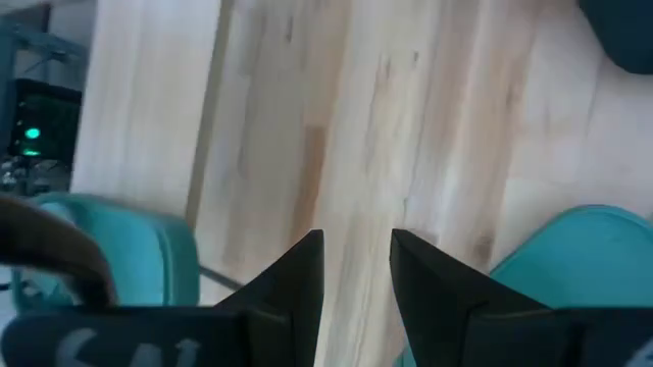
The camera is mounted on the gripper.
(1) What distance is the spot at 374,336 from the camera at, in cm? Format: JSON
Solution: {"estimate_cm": 31.7}
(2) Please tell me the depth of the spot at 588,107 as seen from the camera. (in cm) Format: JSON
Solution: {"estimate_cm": 23.7}
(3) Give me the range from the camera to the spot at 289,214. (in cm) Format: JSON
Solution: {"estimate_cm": 38.3}
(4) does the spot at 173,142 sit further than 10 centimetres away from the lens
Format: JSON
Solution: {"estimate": true}
